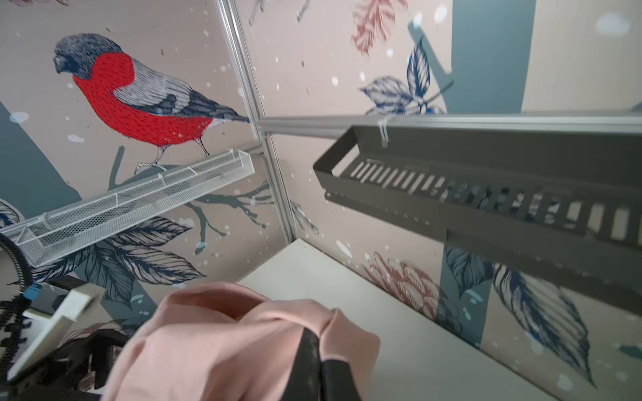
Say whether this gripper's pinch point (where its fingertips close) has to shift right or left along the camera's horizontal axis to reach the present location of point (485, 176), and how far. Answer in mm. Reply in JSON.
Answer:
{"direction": "right", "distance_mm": 210}

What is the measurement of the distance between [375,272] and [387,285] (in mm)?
42

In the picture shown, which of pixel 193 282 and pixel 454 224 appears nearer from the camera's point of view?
pixel 454 224

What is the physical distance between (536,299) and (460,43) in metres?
0.380

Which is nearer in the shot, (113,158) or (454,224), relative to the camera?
(454,224)

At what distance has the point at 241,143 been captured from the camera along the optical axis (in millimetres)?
705

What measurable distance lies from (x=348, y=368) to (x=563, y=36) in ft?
1.183

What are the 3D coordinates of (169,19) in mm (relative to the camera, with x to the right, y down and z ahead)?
(-356, -393, 532)

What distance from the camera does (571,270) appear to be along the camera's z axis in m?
0.177

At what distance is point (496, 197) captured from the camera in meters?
0.264

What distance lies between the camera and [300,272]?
71.0 centimetres

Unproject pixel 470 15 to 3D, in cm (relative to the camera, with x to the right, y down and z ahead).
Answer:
(18.7, -21.2, 28.1)

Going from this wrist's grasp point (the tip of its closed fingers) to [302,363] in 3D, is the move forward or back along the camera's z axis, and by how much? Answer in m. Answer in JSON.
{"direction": "back", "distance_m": 0.026}

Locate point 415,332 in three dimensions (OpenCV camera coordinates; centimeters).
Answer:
(20.8, 27.8, 49.2)

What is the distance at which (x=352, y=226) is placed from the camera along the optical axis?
0.622 m

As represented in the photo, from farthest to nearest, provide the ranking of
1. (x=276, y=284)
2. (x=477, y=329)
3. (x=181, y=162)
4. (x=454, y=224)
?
(x=276, y=284) > (x=181, y=162) > (x=477, y=329) > (x=454, y=224)

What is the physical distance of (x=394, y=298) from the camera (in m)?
0.570

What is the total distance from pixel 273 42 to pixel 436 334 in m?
0.723

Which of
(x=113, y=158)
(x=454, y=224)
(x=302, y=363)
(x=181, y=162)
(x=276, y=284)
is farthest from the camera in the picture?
(x=276, y=284)

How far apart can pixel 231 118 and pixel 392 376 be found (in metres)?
0.715

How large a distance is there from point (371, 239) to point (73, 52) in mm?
743

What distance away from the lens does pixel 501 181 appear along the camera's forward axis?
10.70 inches

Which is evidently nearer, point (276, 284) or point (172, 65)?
point (172, 65)

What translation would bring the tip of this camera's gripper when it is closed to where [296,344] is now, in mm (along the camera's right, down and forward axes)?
(-10, 16, 14)

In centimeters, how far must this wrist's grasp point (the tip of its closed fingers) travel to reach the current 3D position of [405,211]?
19.6

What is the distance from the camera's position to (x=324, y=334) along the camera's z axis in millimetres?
80

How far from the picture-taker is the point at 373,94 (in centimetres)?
41.9
